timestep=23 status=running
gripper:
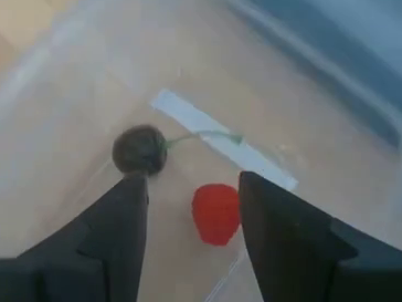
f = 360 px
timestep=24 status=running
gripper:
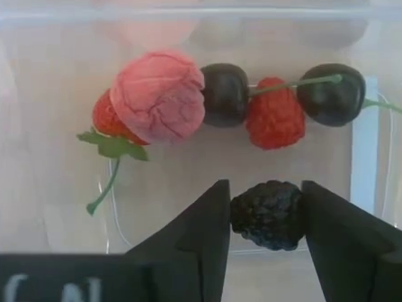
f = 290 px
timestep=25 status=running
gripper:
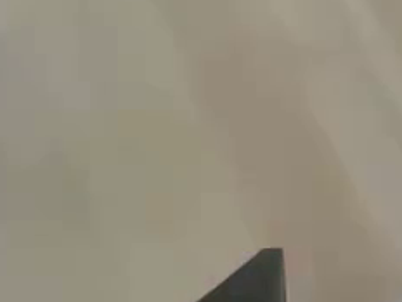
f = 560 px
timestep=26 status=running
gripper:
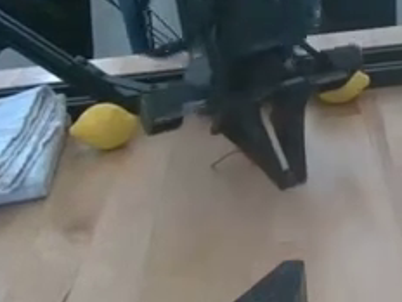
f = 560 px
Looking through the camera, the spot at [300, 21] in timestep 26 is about 16.4 in away.
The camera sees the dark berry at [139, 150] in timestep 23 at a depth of 6.6 in.
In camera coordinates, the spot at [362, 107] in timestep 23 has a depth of 7.9 in.
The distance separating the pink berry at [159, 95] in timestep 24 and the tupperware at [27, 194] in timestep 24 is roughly 3.4 in.
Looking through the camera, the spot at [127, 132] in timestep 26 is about 22.6 in away.
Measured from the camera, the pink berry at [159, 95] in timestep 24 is 3.3 in away.
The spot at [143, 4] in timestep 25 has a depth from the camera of 11.7 in.
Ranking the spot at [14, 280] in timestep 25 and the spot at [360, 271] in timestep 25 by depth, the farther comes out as the spot at [14, 280] in timestep 25.
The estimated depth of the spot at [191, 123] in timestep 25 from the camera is 10.7 in.
